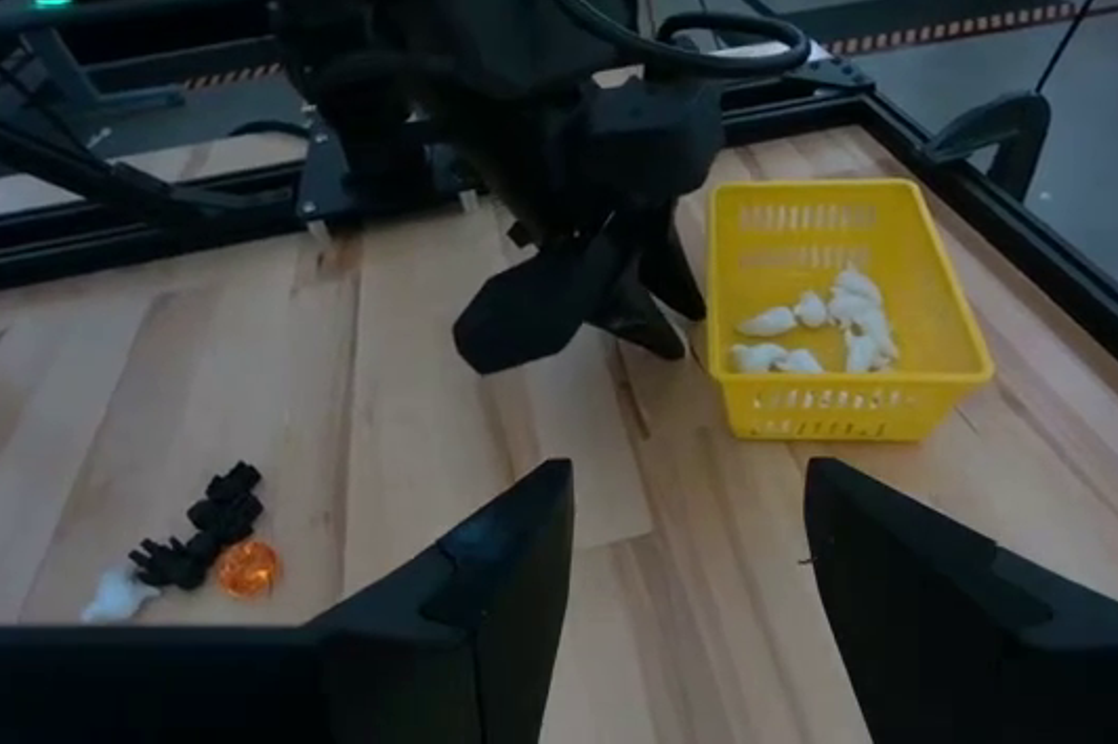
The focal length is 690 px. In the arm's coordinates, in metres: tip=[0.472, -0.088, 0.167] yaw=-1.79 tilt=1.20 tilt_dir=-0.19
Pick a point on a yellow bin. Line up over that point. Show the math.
Yellow bin: pixel (791, 228)
Where the gripper would land: below the image
Error right in the image ≈ 0.077 m
Error up in the image ≈ 0.273 m
Image right, in the arm's axes = (cos(yaw), sin(yaw)) = (cos(-1.79), sin(-1.79)) = (-0.217, -0.976)
Image up, in the arm's axes = (-sin(yaw), cos(yaw)) = (0.976, -0.217)
Move = error right * image right + error up * image up = 0.077 * (-0.217, -0.976) + 0.273 * (0.976, -0.217) = (0.250, -0.134) m
Goal = tip + move = (0.472, -0.088) + (0.250, -0.134) = (0.722, -0.222) m
Length of the move = sqrt(0.250^2 + (-0.134)^2) = 0.284 m
Lined up before the move (within 0.02 m)? 0.284 >= 0.02, so no
